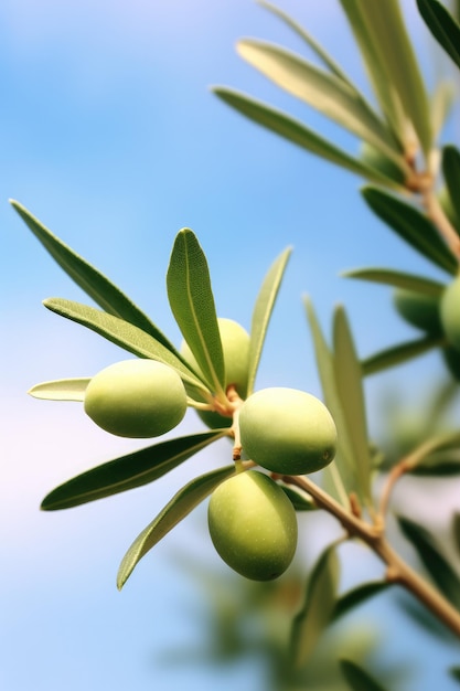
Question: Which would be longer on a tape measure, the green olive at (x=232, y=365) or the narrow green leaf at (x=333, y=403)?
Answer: The narrow green leaf

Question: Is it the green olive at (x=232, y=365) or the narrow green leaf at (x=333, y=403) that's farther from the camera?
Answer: The narrow green leaf

